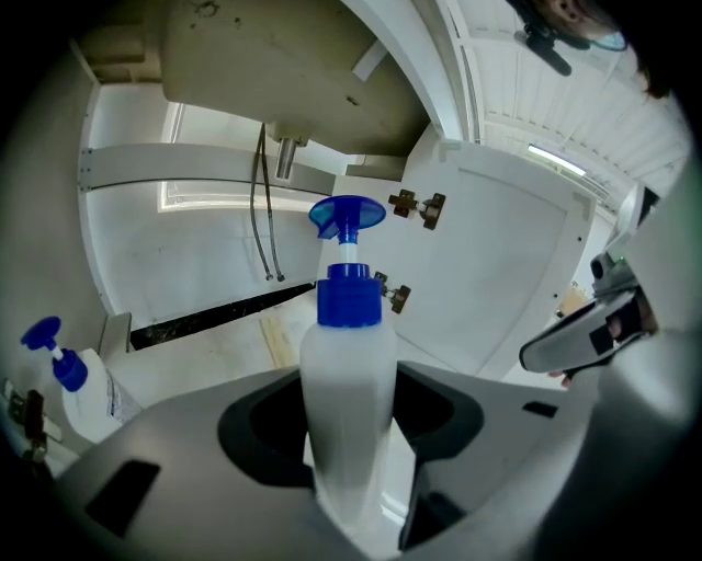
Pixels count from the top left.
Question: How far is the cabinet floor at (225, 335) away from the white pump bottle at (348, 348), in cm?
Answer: 34.7 centimeters

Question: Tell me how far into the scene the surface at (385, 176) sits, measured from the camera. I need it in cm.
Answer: 31.8 centimeters

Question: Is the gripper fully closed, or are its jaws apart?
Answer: Its jaws are apart.

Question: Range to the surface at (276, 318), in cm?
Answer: 36.9 centimeters

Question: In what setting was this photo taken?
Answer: Inside a cabinet under a sink.

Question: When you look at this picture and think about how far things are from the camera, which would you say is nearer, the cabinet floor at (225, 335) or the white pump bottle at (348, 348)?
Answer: the white pump bottle

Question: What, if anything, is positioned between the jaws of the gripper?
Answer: A white bottle with a blue pump top is between the jaws.

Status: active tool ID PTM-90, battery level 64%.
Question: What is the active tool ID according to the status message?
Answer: The active tool ID is PTM-90.

